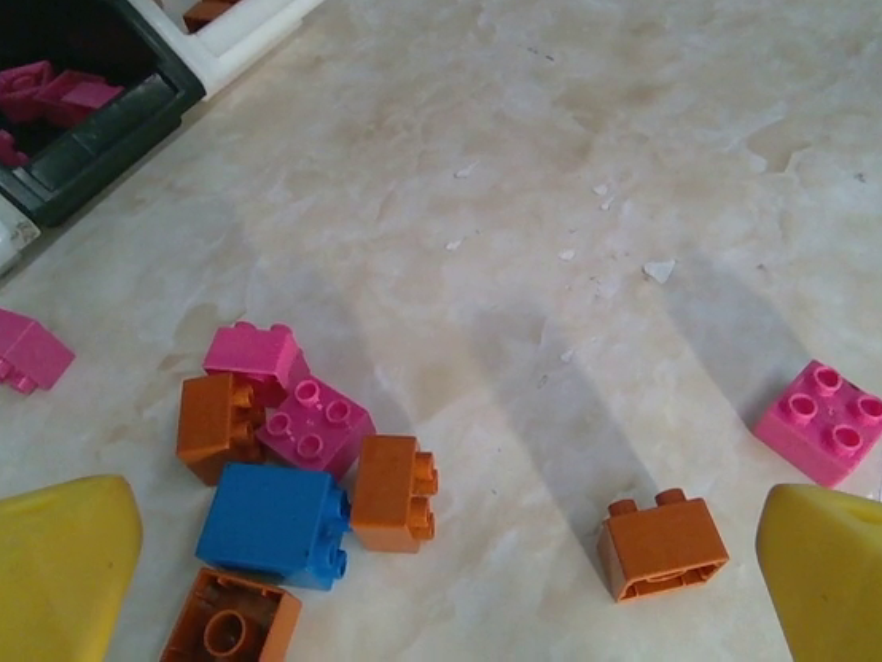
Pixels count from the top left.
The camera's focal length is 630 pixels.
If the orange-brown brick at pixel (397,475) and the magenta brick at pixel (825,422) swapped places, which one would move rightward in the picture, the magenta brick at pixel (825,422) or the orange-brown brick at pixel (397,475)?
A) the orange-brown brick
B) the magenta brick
A) the orange-brown brick
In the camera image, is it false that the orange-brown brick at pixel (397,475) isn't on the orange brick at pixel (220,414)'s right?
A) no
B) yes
B) yes
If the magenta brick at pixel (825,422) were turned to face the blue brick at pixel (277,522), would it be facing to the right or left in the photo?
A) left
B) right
A) left
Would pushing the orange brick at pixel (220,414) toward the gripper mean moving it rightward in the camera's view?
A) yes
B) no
A) yes
